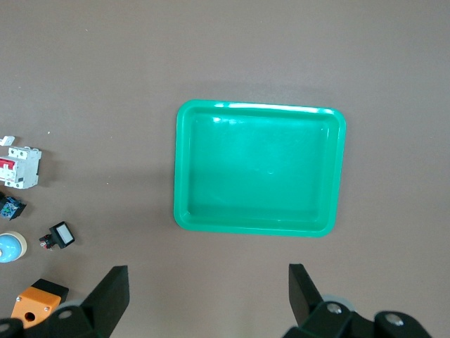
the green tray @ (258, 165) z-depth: 57.0 cm
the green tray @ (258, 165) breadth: 33.4 cm
